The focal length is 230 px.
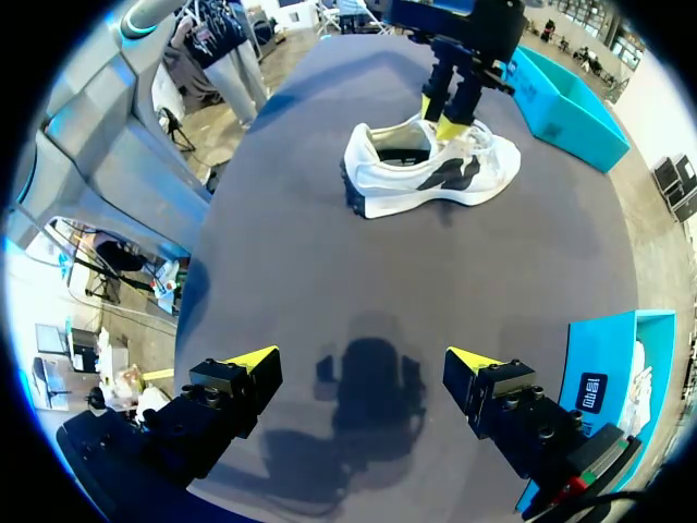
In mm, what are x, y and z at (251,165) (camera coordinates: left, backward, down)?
(212, -363, -193)

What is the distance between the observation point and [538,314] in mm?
260

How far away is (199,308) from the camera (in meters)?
0.294

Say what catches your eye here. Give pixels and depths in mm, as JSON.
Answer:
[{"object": "shoe", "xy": [431, 169], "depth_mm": 239}]

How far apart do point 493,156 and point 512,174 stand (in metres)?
0.052

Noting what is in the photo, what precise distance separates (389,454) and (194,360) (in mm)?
324

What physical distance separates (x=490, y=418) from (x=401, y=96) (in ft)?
1.784

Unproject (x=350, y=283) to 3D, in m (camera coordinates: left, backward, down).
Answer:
(0.017, -0.292, 0.020)

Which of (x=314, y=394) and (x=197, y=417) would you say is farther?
(x=314, y=394)

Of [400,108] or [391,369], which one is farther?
[400,108]

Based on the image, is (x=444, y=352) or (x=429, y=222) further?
(x=429, y=222)

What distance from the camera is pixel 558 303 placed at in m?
0.260

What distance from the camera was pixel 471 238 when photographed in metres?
0.298

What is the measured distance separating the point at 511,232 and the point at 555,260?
0.100m

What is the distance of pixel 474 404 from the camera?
7.5 centimetres

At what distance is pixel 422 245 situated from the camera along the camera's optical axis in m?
0.299

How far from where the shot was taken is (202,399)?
2.14 inches

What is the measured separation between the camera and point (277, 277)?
30.0cm
